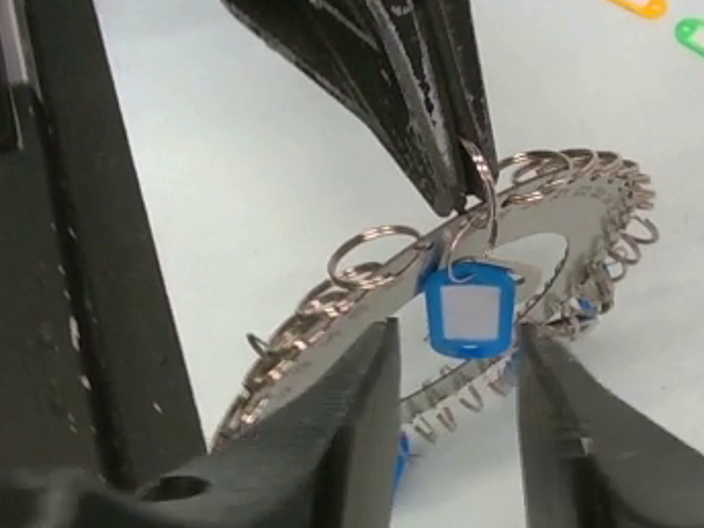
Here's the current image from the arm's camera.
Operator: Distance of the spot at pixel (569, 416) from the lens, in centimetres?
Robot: ~9.4 cm
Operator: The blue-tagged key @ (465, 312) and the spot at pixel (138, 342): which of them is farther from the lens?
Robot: The spot at pixel (138, 342)
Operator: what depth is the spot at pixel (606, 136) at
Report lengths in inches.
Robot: ~16.5 in
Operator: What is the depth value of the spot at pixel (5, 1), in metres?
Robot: ~0.476 m
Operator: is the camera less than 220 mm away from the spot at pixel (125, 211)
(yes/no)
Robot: No
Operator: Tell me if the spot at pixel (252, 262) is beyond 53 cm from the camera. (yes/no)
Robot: No
